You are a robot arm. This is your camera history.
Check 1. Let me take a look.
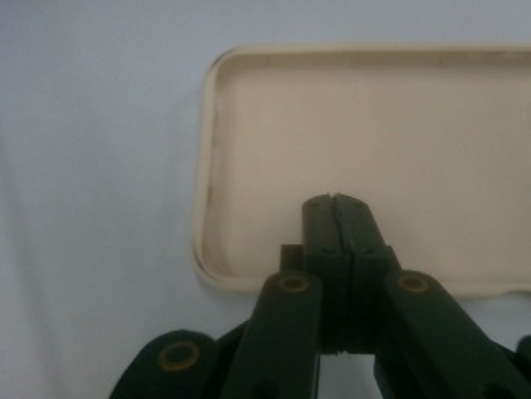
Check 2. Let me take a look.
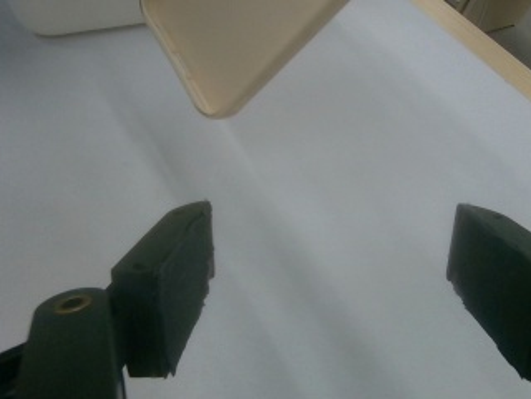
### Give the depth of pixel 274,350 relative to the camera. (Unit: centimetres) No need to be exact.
18

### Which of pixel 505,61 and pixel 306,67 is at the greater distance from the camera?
pixel 505,61

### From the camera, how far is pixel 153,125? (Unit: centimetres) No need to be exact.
25

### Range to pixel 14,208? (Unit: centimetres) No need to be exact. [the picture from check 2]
21

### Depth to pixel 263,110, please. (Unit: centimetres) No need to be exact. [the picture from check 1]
12

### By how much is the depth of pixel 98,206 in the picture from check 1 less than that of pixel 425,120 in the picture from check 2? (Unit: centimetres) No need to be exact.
16

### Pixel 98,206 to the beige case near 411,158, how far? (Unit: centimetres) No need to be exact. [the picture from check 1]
10

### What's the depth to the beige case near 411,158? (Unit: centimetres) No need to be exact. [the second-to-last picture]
10

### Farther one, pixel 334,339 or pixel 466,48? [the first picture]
pixel 466,48

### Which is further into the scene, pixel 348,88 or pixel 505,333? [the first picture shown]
pixel 348,88

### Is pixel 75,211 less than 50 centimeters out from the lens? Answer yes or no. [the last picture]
yes

